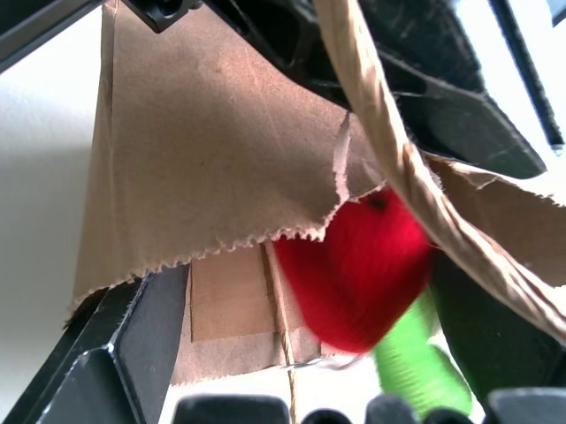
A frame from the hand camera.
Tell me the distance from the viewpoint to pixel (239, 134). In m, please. The camera is 0.081 m from pixel (239, 134).
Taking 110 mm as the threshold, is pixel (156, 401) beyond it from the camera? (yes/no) No.
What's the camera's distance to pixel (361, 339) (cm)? Pixel (361, 339) sits about 8.4 cm away.
